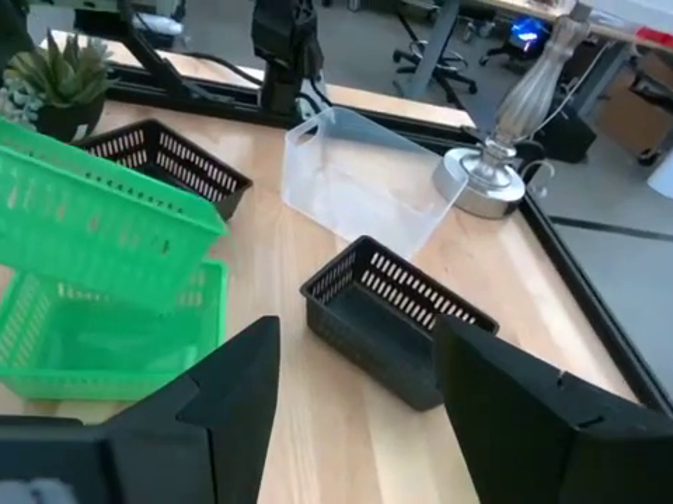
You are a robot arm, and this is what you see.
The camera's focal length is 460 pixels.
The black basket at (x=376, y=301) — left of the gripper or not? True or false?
False
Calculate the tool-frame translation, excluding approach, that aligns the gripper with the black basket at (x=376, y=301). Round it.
It's 5 cm right and 15 cm down in the gripper's frame.
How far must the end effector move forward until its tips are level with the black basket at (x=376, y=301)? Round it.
32 cm ahead.
